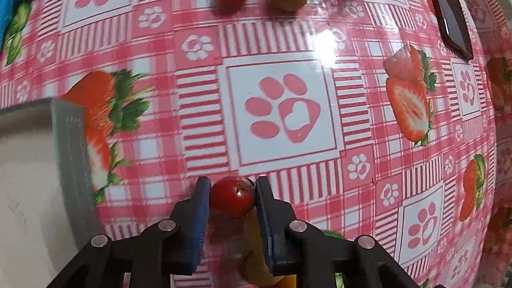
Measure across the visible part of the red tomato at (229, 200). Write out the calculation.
Actual size ≈ 2.1 cm
Edge pixels: (225, 214), (239, 176)
Size in the image = √((239 - 225)² + (214 - 176)²) = 40 px
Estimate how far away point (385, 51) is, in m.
0.148
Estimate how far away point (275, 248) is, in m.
0.070
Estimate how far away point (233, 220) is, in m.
0.131
